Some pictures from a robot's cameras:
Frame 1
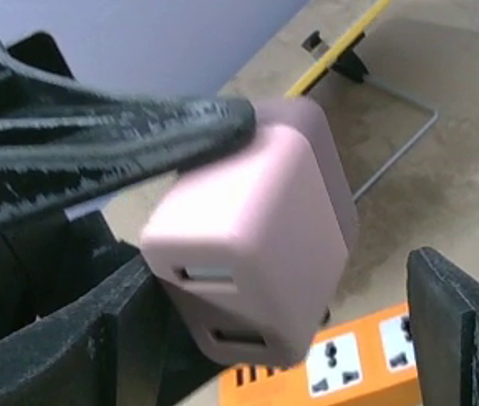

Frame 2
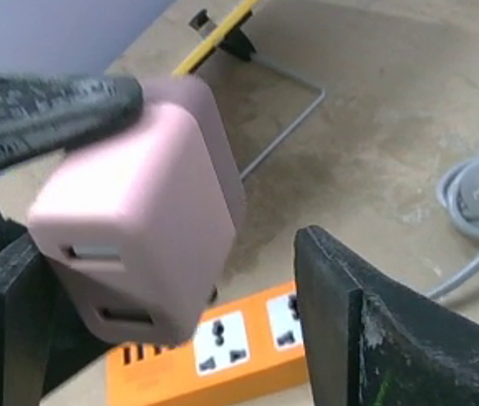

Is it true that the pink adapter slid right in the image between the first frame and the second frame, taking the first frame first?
No
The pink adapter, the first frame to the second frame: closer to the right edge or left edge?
Left edge
